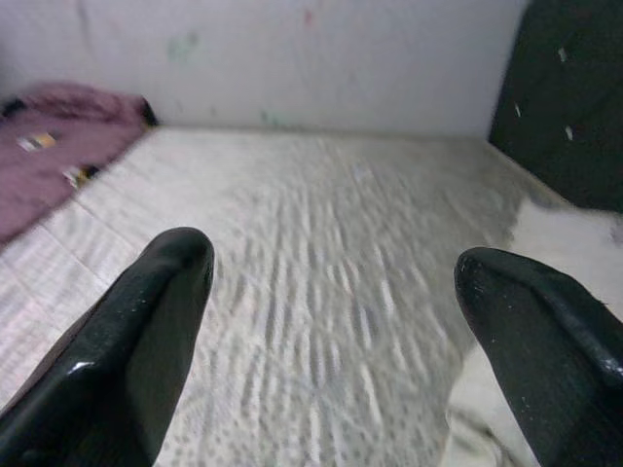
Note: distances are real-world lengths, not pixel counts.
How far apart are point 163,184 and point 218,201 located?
171 mm

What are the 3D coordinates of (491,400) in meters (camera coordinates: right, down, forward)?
(0.178, 0.170, 0.399)

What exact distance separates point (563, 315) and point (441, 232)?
0.820 m

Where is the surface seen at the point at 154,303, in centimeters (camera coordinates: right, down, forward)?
(-2.7, 1.2, 6.7)

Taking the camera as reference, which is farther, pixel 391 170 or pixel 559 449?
pixel 391 170

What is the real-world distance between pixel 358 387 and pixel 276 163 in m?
0.753

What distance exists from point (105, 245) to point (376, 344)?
53.3cm

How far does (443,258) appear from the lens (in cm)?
76.7

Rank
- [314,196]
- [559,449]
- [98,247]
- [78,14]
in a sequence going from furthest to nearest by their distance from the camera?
1. [78,14]
2. [314,196]
3. [98,247]
4. [559,449]

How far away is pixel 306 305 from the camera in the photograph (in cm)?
62.5

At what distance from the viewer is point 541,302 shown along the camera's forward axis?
0.227 feet

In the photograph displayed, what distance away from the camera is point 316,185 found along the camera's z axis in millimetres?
1014

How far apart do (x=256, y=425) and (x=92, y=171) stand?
831 mm

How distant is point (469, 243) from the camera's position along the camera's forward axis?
2.684 feet

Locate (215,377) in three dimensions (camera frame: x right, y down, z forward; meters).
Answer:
(-0.126, 0.185, 0.502)

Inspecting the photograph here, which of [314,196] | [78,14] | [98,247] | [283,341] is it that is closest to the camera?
[283,341]

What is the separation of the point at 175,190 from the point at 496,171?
90.1 centimetres

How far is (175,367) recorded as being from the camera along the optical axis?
79 millimetres

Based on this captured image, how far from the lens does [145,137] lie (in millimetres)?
1253

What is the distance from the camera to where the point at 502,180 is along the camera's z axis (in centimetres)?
111.1

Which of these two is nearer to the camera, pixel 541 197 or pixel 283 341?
pixel 283 341

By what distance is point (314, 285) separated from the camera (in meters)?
0.670

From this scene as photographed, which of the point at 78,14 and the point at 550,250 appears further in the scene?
the point at 78,14
